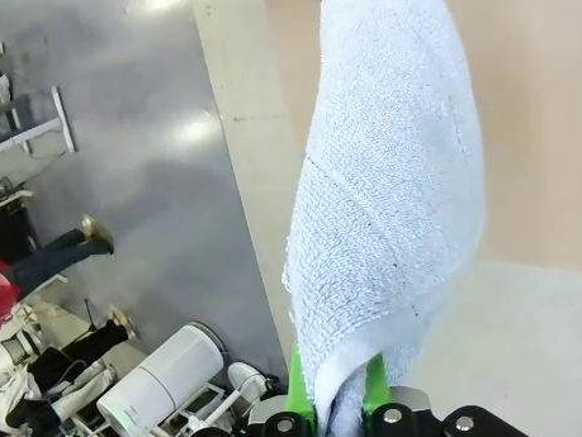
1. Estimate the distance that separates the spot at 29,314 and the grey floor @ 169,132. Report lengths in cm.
486 cm
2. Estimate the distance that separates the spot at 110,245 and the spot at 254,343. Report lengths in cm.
142 cm
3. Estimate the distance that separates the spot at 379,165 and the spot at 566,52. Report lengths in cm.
46 cm
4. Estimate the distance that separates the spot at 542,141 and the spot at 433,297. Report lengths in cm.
47 cm
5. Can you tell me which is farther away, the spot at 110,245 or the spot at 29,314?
the spot at 29,314
